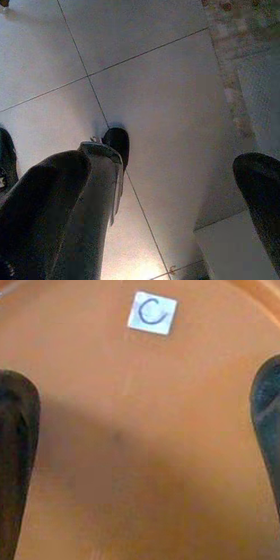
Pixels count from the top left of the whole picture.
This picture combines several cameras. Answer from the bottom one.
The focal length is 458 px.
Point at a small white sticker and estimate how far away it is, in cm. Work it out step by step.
Pixel: (154, 313)
Edge pixels: (131, 309), (173, 318)
Apparent span = √((173 - 131)² + (318 - 309)²) = 43 px
Actual span ≈ 1.2 cm
Distance from the camera = focal length · actual span / apparent span = 458 · 1.2 / 43 = 12.8 cm
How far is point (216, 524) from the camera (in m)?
0.106
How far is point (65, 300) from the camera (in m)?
0.125
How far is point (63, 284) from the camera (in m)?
0.126
